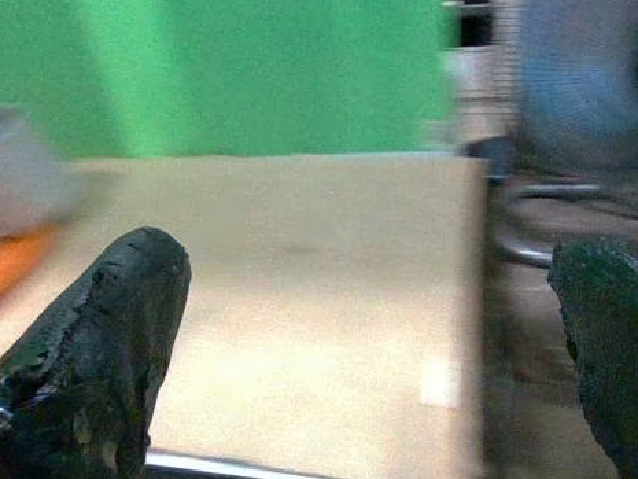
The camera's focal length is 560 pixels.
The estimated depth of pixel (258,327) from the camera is 33.0 cm.
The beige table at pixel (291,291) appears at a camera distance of 35.3 cm.
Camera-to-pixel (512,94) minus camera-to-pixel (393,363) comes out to 49.0 cm.
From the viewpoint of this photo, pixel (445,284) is 33.3 cm away.
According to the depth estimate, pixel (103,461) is 6.9 cm from the camera.
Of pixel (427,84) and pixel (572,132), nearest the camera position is pixel (427,84).
